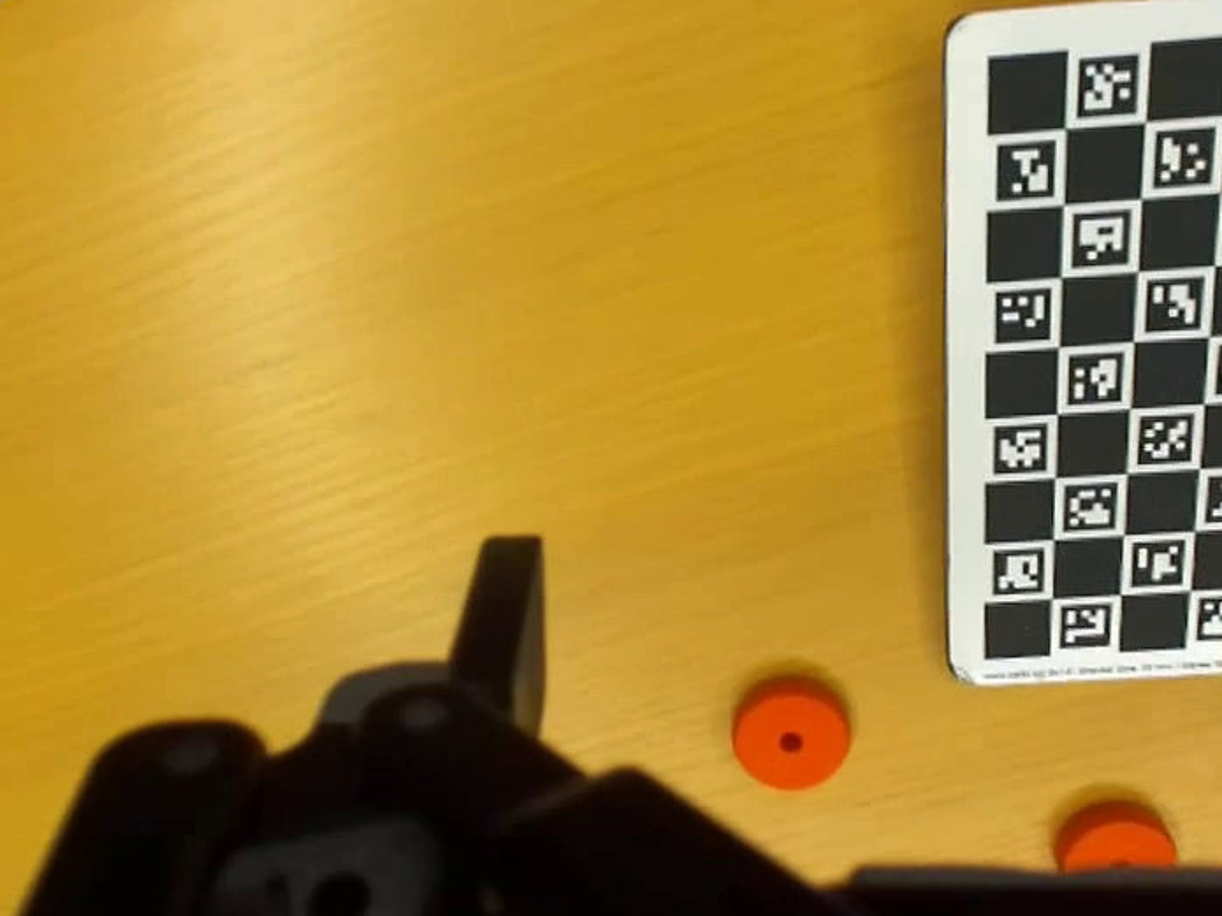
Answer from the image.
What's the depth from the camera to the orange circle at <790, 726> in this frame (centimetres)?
40.1 cm
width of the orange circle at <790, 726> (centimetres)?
3.7 cm
